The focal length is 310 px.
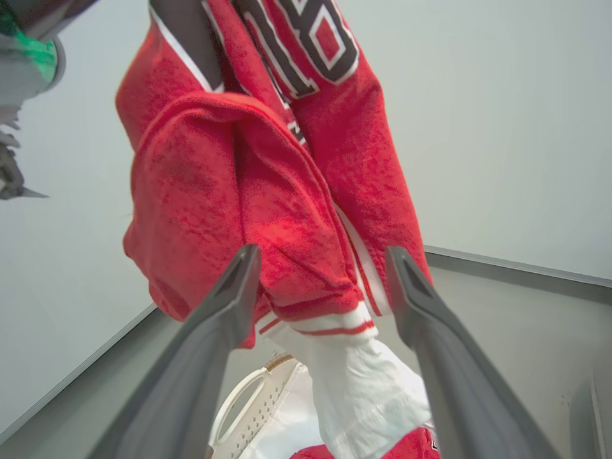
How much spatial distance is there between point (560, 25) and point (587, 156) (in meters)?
0.212

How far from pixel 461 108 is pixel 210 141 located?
0.570 meters

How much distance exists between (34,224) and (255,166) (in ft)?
1.832

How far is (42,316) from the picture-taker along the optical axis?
52.9cm

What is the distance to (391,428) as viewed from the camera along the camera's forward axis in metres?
0.154

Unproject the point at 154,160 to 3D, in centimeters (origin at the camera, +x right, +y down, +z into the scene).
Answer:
(-5.3, -2.4, 11.1)

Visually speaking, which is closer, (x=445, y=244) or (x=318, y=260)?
(x=318, y=260)

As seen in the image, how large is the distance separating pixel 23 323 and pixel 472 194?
0.843 metres

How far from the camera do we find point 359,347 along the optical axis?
14.8 centimetres

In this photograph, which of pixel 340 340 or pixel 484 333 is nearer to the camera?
pixel 340 340

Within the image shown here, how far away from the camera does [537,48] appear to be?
17.95 inches

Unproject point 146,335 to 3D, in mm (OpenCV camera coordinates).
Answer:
(-373, 248, 735)

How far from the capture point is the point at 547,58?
45.7 cm

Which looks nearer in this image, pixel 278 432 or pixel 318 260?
pixel 318 260

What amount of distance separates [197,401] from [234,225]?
0.071 meters

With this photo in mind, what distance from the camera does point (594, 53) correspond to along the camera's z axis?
1.397 ft

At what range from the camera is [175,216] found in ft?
0.390

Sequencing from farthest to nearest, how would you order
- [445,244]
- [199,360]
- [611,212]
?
[445,244]
[611,212]
[199,360]

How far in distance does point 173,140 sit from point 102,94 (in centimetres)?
57.1

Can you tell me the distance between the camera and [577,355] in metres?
0.543

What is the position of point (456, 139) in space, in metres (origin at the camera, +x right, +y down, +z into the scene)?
(0.286, -0.171, 0.582)

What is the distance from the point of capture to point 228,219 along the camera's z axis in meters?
0.122

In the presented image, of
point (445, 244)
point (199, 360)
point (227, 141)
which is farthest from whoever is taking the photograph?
point (445, 244)
